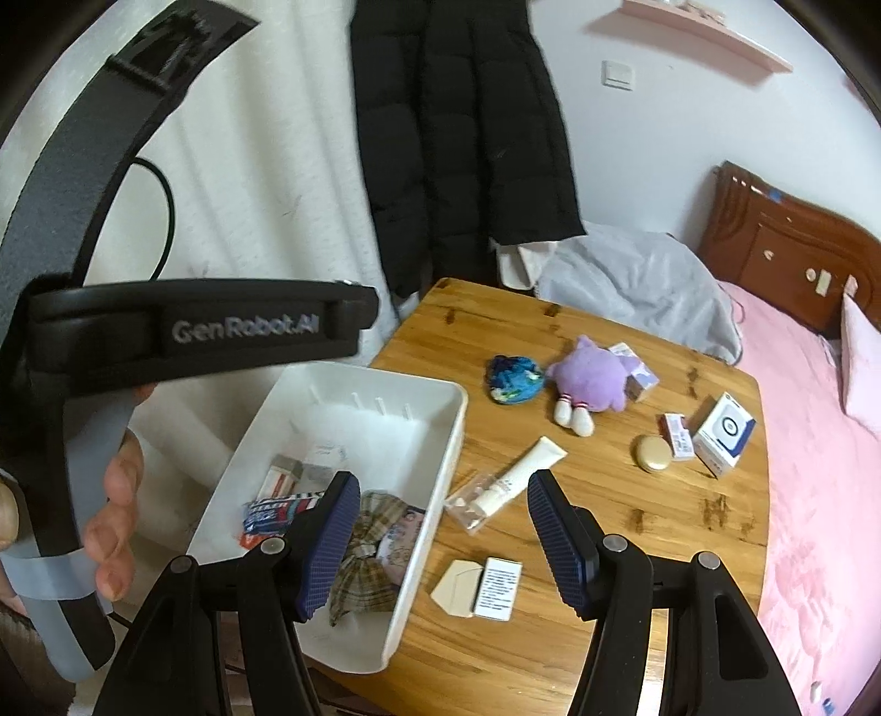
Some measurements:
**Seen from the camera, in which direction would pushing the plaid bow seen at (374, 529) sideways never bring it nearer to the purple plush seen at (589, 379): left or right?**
left

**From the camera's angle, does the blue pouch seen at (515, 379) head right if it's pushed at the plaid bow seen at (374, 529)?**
no

